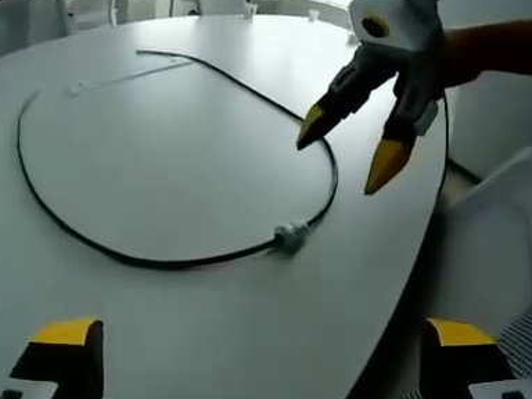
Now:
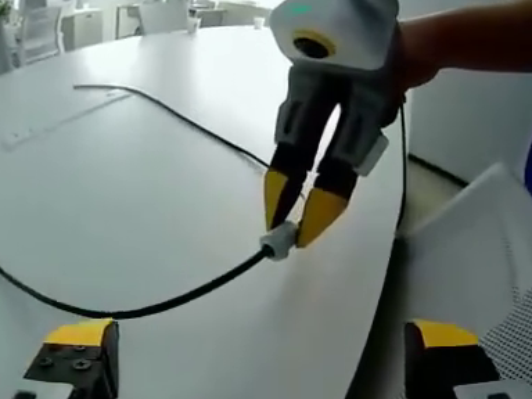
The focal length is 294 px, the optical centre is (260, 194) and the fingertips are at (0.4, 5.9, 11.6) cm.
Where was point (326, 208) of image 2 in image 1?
[393, 156]
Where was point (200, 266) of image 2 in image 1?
[249, 224]
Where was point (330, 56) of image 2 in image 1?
[385, 37]
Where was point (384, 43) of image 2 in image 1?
[425, 35]
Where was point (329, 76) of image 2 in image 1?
[377, 56]
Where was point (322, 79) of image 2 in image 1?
[372, 57]
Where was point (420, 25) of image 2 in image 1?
[461, 33]
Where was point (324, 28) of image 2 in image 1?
[385, 16]
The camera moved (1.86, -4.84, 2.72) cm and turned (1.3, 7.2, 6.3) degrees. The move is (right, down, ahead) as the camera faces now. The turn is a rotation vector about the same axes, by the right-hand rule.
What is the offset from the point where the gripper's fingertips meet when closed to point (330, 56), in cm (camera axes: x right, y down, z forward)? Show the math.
Same point in image 1: (385, 37)
Lens distortion: too large to triangulate
Depth: about 16.2 cm
Right of the camera: about 4.2 cm
Down from the camera: about -8.5 cm
From the fingertips = (right, down, depth) - fingertips = (4.2, -8.5, 16.2) - (0.4, 5.9, 11.6) = (3.8, -14.4, 4.6) cm
Between the fingers? no
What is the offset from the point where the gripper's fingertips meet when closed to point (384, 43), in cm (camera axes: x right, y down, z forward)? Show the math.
Same point in image 1: (425, 35)
Lens distortion: too large to triangulate
Depth: about 14.8 cm
Right of the camera: about 7.4 cm
Down from the camera: about -9.0 cm
From the fingertips = (right, down, depth) - fingertips = (7.4, -9.0, 14.8) - (0.4, 5.9, 11.6) = (7.0, -14.9, 3.2) cm
Between the fingers? no
